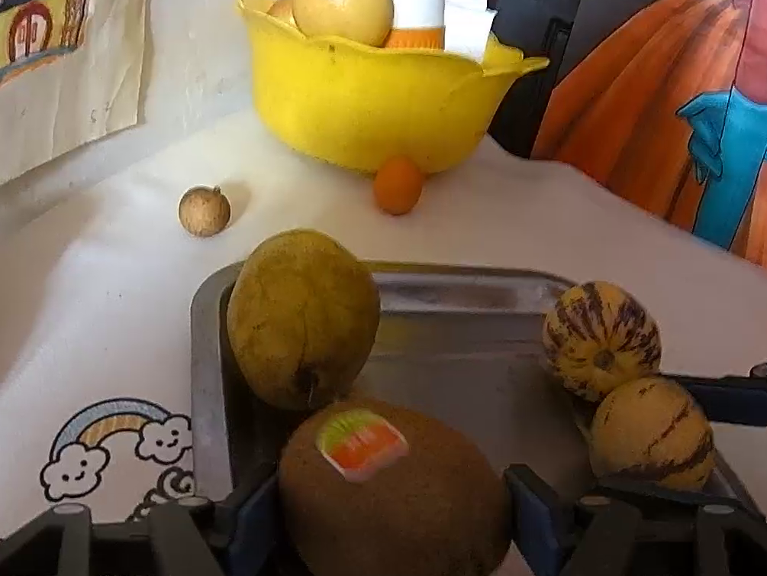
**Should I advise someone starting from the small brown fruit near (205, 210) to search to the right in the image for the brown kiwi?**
yes

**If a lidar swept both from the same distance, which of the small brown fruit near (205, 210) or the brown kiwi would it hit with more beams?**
the brown kiwi

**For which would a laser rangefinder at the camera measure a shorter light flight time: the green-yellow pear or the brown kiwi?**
the brown kiwi

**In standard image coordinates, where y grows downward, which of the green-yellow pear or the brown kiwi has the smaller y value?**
the green-yellow pear

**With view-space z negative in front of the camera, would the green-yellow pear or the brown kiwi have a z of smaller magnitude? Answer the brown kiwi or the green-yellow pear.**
the brown kiwi

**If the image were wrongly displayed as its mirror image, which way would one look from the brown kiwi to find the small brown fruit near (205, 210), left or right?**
right

